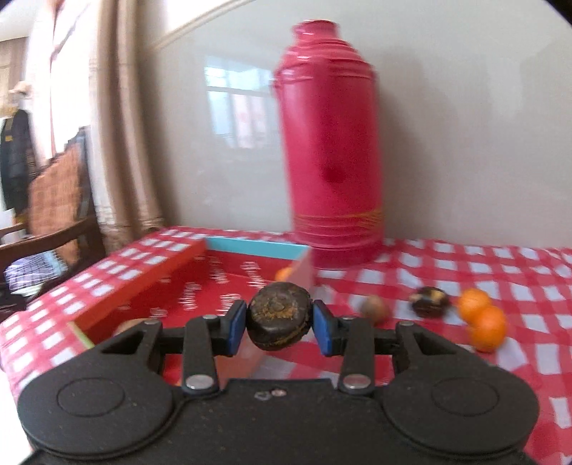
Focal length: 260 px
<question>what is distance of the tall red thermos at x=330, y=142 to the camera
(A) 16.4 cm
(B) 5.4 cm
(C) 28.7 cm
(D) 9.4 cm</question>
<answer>C</answer>
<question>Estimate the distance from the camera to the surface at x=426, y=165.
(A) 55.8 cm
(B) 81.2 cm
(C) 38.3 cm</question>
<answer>C</answer>
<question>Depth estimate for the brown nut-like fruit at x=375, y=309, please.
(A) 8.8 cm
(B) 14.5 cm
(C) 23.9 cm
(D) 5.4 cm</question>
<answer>C</answer>
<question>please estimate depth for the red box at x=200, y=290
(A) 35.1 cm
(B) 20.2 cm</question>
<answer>A</answer>
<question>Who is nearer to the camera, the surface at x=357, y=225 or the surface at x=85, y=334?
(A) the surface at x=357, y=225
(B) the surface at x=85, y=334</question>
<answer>B</answer>
